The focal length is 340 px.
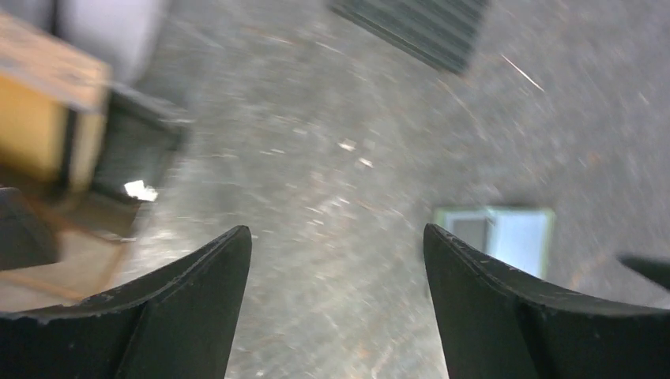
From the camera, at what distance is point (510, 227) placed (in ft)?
1.286

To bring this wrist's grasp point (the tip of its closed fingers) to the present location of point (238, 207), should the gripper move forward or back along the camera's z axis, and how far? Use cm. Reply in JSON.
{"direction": "forward", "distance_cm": 14.1}

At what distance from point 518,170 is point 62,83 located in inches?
16.67

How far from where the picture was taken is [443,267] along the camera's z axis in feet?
0.392

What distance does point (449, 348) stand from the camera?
0.114 m

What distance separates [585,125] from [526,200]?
0.439 feet

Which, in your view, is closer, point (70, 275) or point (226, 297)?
point (226, 297)

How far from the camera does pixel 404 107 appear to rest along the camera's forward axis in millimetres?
336

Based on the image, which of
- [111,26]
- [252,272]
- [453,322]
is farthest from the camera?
[252,272]

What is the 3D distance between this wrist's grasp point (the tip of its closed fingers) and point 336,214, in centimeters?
17.5

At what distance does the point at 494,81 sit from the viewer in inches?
14.67

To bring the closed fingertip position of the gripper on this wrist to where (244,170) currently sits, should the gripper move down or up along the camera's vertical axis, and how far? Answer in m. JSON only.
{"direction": "up", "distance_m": 0.036}

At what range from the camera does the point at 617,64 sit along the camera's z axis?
44.3 centimetres

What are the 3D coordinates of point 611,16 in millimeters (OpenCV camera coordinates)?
(343, -221, 428)

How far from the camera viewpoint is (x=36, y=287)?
24.6cm

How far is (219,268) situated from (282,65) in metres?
0.224

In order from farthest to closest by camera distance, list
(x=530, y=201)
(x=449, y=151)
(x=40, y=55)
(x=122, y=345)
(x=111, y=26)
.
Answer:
1. (x=530, y=201)
2. (x=449, y=151)
3. (x=111, y=26)
4. (x=40, y=55)
5. (x=122, y=345)

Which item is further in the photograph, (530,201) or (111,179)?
(530,201)

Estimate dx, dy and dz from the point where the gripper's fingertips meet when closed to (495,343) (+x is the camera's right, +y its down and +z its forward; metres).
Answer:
(0.039, 0.018, -0.068)

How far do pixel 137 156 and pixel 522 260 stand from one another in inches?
16.20

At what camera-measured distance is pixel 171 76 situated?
26.0 centimetres

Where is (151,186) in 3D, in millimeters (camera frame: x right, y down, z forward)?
(-147, -3, 265)

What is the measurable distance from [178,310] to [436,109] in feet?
1.055

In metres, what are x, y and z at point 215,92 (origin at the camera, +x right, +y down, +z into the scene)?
(-0.100, -0.078, 0.273)

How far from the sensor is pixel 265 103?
0.288 m

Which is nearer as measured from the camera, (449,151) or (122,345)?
(122,345)

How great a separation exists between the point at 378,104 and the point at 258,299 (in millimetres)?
212
